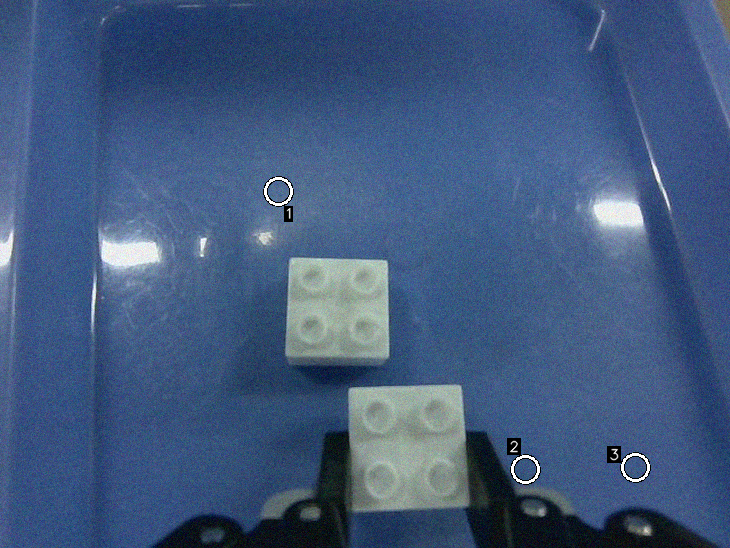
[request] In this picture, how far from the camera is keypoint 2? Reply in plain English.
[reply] I'd estimate 6.9 inches.
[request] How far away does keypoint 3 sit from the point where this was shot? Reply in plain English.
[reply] Roughly 7.1 inches from the viewpoint.
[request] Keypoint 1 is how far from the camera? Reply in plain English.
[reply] It's about 7.8 inches away.
